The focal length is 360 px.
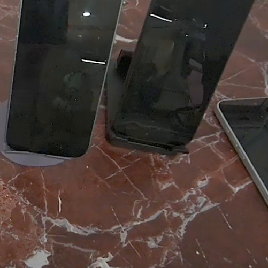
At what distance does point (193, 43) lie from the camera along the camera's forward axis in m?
0.334

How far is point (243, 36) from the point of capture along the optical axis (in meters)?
0.562

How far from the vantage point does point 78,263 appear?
0.957 feet

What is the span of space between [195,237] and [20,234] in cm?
14.7

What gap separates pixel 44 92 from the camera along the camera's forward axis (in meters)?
0.282

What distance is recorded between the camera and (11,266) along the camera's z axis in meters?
0.268

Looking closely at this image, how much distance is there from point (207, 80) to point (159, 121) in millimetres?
49

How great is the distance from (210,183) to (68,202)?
0.138 meters

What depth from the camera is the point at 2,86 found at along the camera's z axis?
37.5cm

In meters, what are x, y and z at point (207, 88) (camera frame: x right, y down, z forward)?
(0.054, -0.036, 0.356)

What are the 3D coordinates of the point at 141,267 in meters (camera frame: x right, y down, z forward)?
(0.003, 0.098, 0.311)

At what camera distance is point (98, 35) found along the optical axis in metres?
0.277

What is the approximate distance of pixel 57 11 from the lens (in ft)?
0.857

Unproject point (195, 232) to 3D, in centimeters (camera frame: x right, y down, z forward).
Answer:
(4.6, 7.7, 35.1)

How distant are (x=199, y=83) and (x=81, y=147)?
11.3 centimetres

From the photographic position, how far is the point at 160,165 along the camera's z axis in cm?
38.2

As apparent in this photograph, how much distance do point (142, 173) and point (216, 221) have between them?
6.9cm
